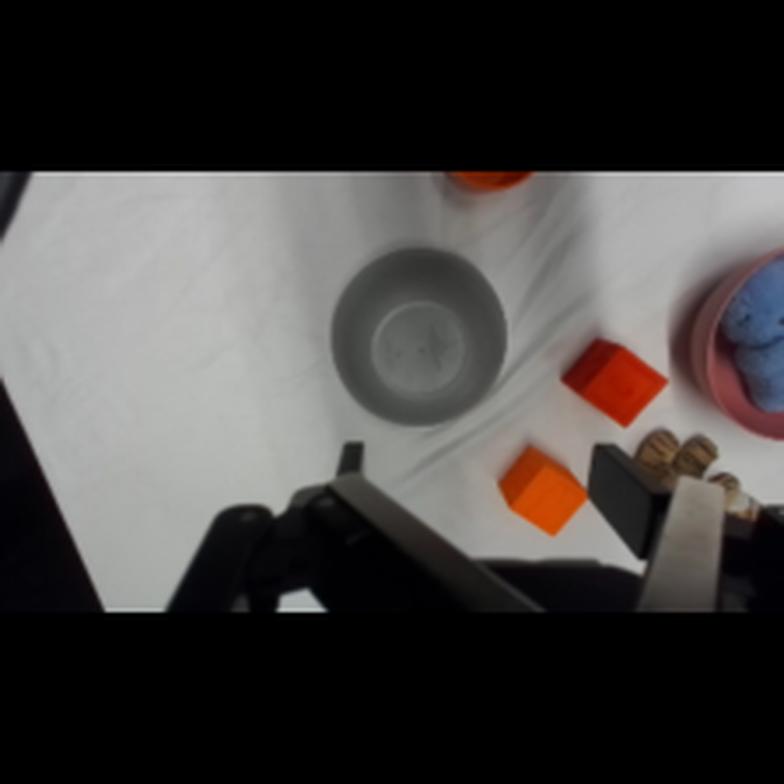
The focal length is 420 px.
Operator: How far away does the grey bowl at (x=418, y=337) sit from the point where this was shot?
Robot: 36.5 centimeters
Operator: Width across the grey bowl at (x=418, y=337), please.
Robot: 16.4 centimeters
